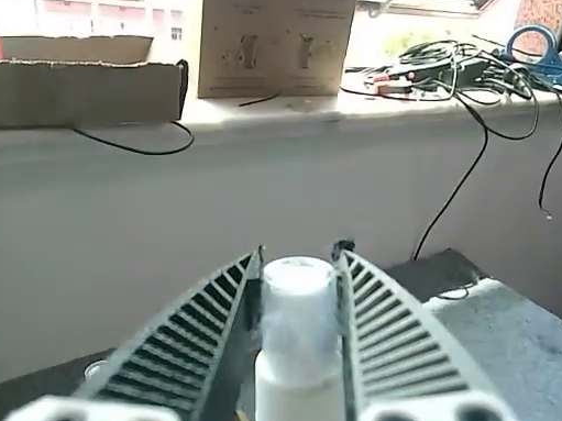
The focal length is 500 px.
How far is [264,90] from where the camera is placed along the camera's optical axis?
53.7 cm

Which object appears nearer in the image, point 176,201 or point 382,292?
point 382,292

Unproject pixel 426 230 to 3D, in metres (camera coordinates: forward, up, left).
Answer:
(0.765, -0.030, -0.223)

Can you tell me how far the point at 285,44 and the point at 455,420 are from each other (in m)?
0.490

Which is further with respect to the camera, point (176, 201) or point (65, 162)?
point (176, 201)

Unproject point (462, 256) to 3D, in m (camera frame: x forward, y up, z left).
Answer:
(0.804, -0.074, -0.293)

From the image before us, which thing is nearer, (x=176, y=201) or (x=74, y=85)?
(x=74, y=85)

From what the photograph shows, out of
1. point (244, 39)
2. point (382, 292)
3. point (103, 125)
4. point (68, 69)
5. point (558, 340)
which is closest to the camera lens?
point (382, 292)

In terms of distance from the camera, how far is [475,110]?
64.3cm

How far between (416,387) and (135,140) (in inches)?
14.11

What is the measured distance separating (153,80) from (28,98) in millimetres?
89

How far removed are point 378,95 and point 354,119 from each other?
3.24 inches

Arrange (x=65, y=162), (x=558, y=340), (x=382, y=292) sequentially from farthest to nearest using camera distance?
(x=558, y=340)
(x=65, y=162)
(x=382, y=292)

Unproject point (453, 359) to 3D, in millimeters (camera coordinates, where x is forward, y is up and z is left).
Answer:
(91, -27, -31)

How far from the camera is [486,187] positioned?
0.788 m

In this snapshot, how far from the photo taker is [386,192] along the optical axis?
0.677 meters

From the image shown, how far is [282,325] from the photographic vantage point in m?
0.132

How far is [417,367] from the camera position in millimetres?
92

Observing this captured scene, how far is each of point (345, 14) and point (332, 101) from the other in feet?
0.309

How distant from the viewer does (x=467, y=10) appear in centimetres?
119.7

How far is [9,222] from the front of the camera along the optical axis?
16.97 inches

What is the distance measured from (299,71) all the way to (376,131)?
132mm

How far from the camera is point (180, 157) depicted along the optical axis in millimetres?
489
